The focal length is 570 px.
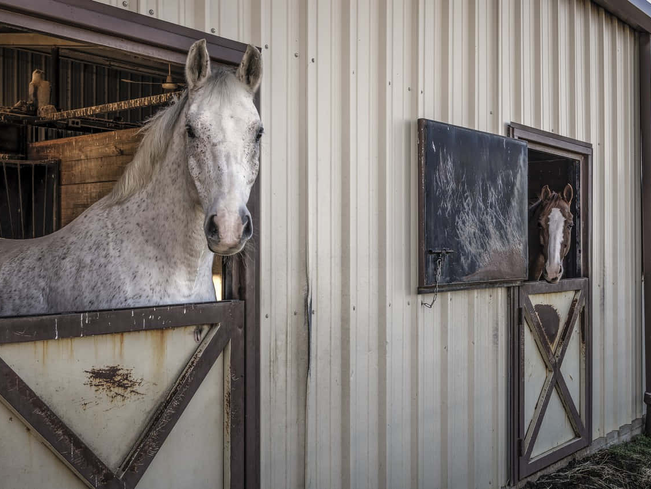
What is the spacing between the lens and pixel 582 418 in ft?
14.3

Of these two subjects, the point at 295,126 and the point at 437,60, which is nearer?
the point at 295,126

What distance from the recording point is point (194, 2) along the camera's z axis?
2.08 m

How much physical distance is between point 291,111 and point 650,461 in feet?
13.2

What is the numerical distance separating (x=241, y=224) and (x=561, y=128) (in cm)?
333

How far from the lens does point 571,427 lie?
4.26 m

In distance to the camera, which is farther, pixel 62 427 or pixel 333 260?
pixel 333 260

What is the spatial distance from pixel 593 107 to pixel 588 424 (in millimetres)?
2472

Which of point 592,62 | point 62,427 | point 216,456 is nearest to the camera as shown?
point 62,427

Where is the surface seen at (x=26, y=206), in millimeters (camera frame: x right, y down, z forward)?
(-2029, -260, 3861)

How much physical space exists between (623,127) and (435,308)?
3076 mm

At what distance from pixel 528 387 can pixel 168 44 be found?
3111mm

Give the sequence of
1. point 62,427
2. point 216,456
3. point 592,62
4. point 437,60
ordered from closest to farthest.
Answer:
point 62,427 → point 216,456 → point 437,60 → point 592,62

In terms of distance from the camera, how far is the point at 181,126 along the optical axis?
6.50 feet

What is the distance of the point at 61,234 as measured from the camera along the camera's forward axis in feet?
7.41

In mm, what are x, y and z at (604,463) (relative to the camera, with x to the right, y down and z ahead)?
(2081, 1634, 4282)

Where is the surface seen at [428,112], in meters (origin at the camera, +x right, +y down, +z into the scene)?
(0.55, -0.71, 3.08)

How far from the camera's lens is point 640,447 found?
4.83 meters

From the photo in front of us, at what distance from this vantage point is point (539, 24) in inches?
156

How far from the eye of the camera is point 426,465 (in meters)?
3.06

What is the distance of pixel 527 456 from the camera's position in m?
3.73

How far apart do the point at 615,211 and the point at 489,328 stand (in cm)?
212

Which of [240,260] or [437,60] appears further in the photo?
[437,60]
